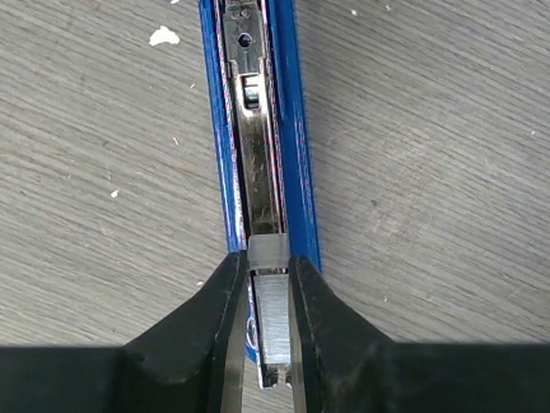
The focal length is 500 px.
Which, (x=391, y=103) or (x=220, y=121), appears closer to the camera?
(x=220, y=121)

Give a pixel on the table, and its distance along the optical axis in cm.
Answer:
[486, 149], 18.5 cm

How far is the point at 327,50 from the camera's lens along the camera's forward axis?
17.7cm

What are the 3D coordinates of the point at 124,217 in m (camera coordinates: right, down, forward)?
(-0.060, 0.004, 0.200)

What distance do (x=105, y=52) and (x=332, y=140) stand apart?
8.9 cm

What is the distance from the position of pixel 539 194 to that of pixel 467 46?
63mm

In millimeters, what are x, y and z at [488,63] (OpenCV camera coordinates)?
(76, -51, 176)

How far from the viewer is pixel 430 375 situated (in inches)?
1.30

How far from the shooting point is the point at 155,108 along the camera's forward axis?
0.612ft

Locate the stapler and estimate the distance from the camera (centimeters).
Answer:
(259,86), 15.1 centimeters

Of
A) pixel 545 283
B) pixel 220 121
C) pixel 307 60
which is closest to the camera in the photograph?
pixel 220 121

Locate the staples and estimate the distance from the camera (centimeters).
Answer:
(271, 329), 16.4 centimeters

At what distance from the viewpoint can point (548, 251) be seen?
0.196 meters

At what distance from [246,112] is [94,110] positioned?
0.228 ft

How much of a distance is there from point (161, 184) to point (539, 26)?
14.8cm

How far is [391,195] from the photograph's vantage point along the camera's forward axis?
0.192 meters

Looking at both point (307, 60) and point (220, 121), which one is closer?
point (220, 121)

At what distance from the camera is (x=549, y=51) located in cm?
17.4

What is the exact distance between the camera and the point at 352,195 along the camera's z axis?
193mm

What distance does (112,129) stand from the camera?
18.9cm
